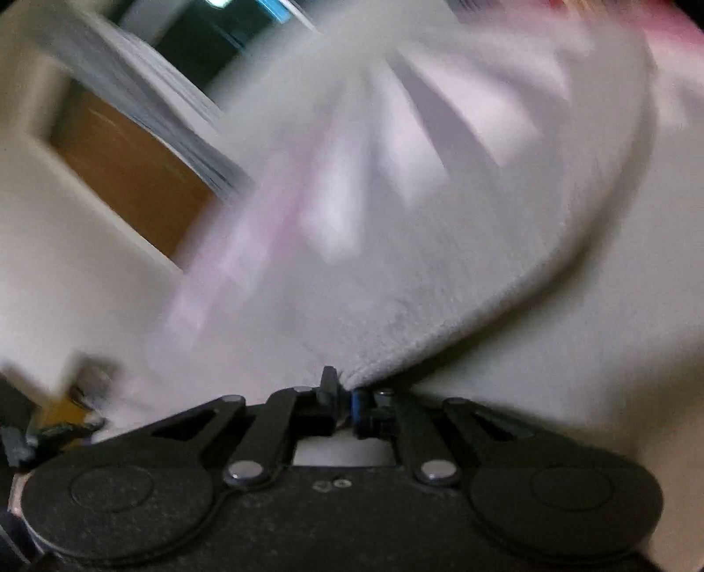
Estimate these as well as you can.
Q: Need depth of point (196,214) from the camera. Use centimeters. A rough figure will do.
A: 216cm, roughly.
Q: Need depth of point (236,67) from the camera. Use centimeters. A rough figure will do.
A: 154cm, roughly.
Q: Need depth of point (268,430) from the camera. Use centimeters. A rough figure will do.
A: 7cm, roughly.
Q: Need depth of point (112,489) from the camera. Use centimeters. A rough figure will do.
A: 4cm, roughly.
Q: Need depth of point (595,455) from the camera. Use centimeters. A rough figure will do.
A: 5cm, roughly.
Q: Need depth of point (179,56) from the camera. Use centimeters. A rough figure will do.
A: 143cm, roughly.
